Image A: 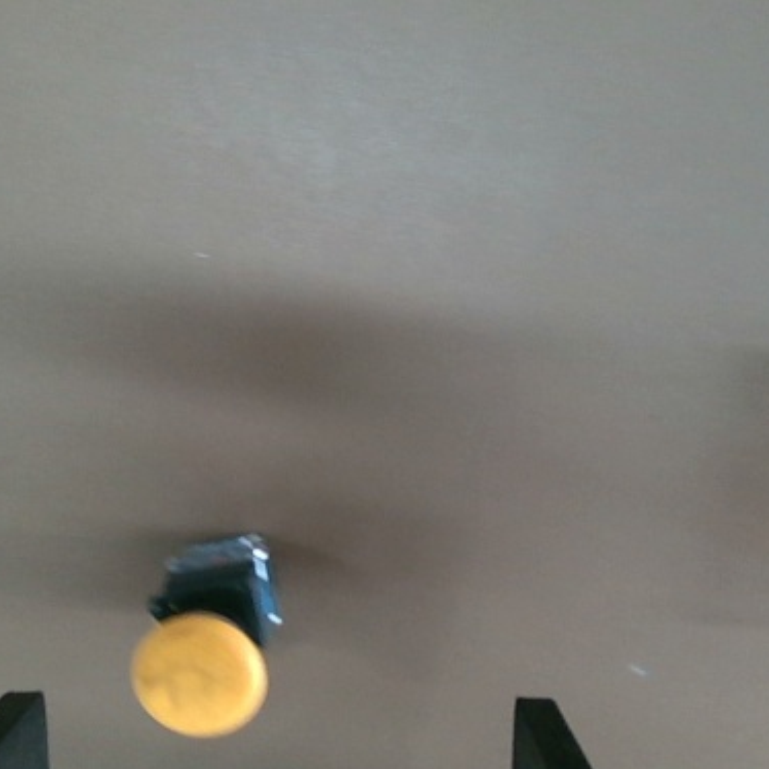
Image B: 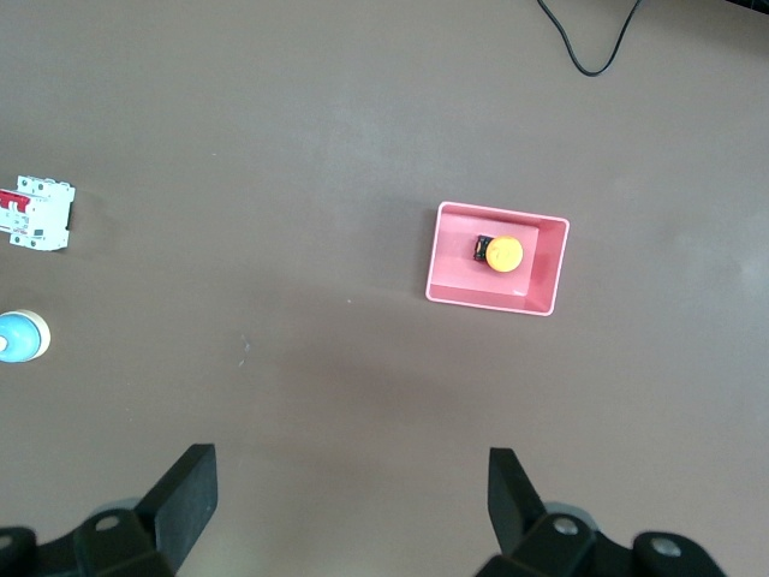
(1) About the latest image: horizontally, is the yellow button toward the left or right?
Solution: Right
